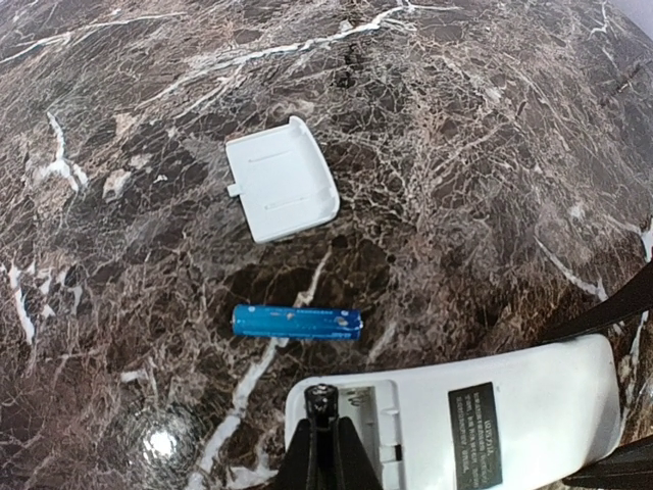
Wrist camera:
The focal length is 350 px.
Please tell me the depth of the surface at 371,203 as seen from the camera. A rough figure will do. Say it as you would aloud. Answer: fourteen centimetres
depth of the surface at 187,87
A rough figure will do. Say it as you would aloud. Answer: sixteen centimetres
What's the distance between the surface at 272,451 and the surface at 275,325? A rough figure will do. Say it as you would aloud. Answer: four centimetres
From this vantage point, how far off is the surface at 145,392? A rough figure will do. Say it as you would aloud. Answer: eleven centimetres
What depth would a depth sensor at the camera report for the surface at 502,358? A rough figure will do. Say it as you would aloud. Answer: eleven centimetres
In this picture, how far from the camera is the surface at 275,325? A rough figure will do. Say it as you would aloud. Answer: eleven centimetres
